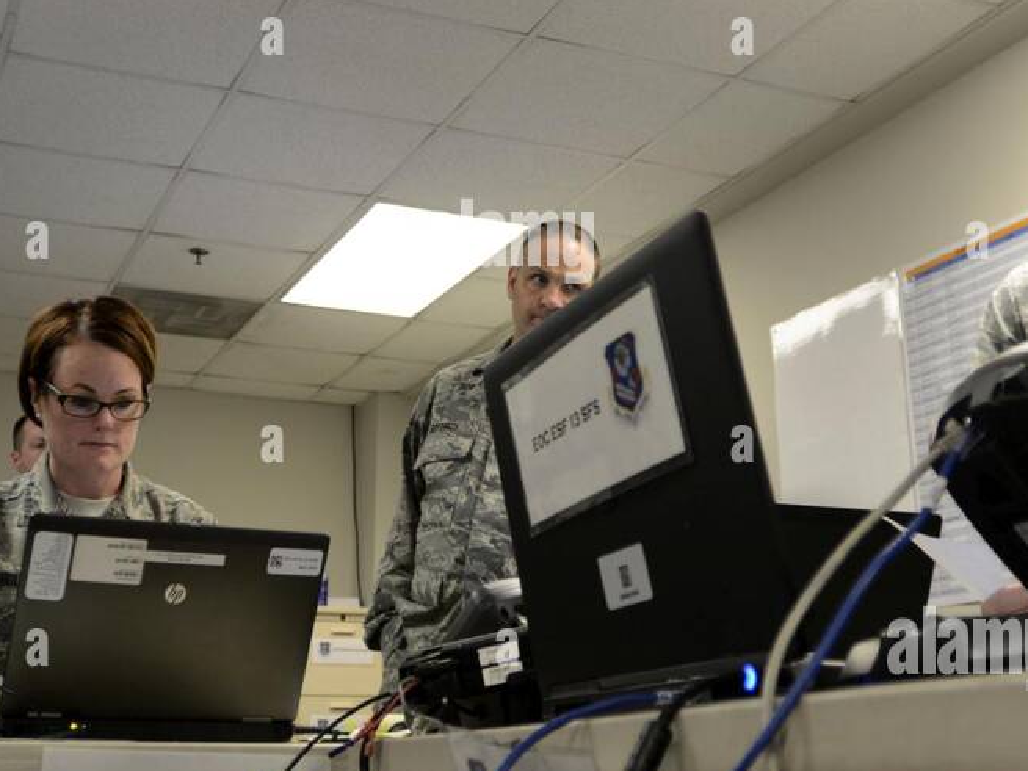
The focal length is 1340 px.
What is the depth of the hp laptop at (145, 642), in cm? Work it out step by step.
Edge pixels: (14, 626), (315, 626)
Actual size: about 29.4 cm
Apparent size = 315 - 14 = 301 px
Distance from the camera = focal length * actual size / apparent size = 1340 * 29.4 / 301 = 130.9 cm
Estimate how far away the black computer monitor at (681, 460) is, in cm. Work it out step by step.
Edge pixels: (535, 328), (728, 696)
Actual size: about 25.4 cm
Apparent size = sqrt((728 - 535)^2 + (696 - 328)^2) = 416 px
Distance from the camera = focal length * actual size / apparent size = 1340 * 25.4 / 416 = 81.8 cm
